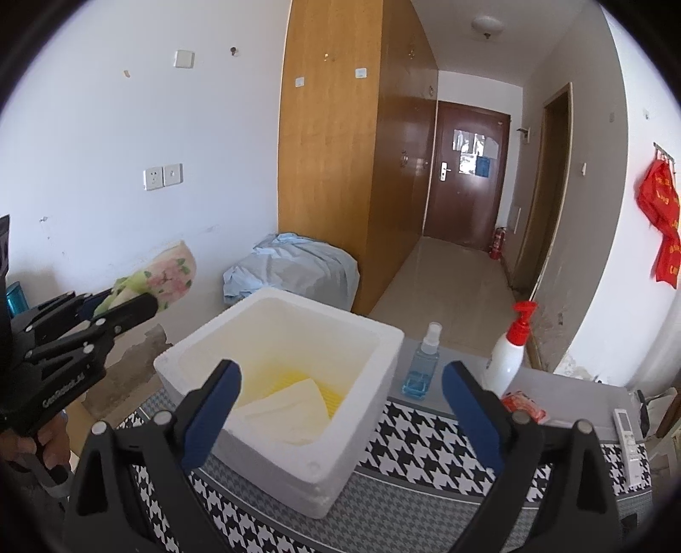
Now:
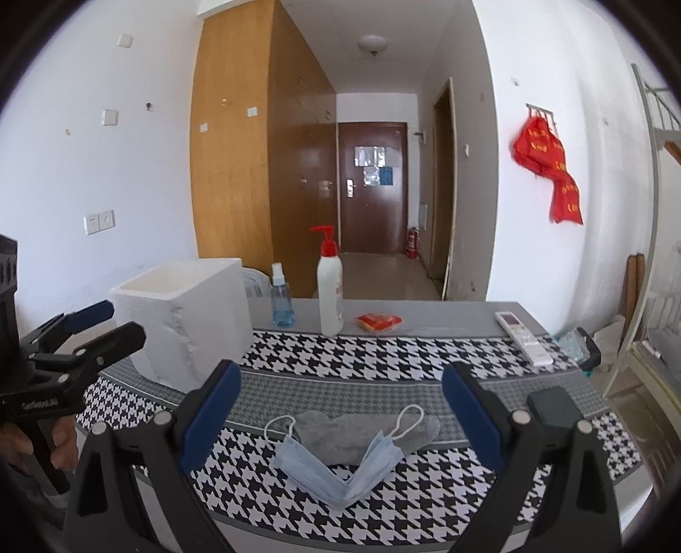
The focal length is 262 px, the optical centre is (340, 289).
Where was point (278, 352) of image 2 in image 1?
[411, 446]
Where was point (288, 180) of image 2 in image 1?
[391, 155]
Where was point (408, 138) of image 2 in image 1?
[510, 131]
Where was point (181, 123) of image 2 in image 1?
[273, 73]
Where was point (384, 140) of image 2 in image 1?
[485, 129]
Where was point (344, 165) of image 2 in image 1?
[441, 146]
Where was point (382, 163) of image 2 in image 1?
[480, 152]
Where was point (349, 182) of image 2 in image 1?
[444, 164]
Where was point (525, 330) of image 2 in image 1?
[633, 440]
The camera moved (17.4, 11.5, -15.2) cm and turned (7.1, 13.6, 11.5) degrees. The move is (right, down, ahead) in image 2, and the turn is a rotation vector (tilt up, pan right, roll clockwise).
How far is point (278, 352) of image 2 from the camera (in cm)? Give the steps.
Same point in image 1: (411, 446)
Lens distortion: too large to triangulate
Depth ≈ 42.9 cm
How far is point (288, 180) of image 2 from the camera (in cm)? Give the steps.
Same point in image 1: (391, 155)
Lens distortion: too large to triangulate
Depth ≈ 166.6 cm
